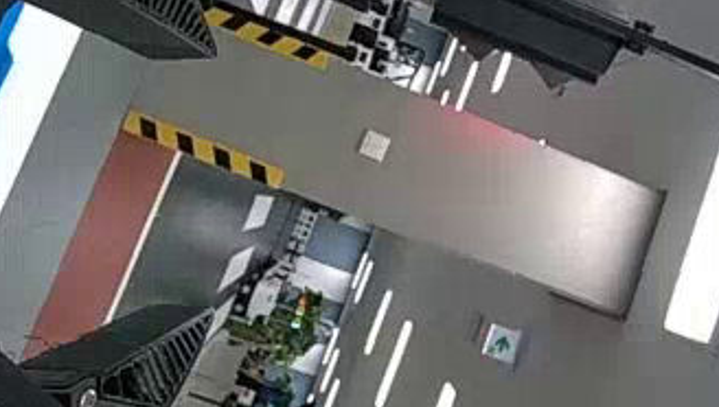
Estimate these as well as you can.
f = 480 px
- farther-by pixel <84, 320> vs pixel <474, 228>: 0.58 m
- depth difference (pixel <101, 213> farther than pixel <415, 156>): 0.58 m
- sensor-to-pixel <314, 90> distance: 2.28 m
